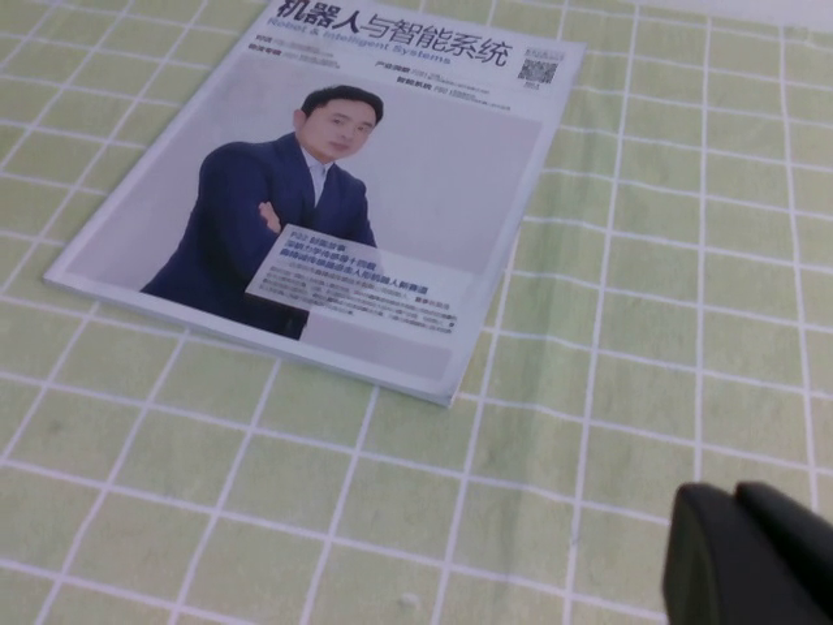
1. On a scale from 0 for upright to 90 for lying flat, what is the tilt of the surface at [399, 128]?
90 deg
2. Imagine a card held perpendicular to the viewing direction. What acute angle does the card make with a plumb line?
53 deg
